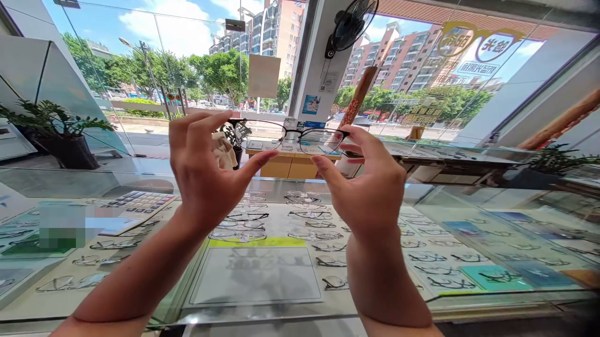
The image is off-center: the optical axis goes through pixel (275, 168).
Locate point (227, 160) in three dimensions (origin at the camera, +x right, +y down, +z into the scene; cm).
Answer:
(-6.2, -1.3, 19.0)

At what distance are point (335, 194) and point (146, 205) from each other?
1.839ft

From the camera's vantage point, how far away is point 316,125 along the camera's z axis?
2078 millimetres

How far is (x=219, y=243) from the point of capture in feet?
1.812

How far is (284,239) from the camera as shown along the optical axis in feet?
1.974

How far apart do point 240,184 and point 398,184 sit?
160mm

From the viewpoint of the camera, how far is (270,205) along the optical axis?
0.767 metres

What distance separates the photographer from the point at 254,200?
0.544 m

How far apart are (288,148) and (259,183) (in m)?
0.889

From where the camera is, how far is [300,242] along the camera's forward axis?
0.591 meters

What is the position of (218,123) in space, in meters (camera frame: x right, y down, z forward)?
(-0.054, -0.056, 0.138)

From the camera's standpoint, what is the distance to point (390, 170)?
0.136 m

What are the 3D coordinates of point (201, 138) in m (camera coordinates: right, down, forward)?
(-0.065, -0.034, 0.128)

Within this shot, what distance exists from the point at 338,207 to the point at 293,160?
1.789 metres

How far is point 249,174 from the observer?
16.8 centimetres

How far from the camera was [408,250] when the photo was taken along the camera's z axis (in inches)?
24.12
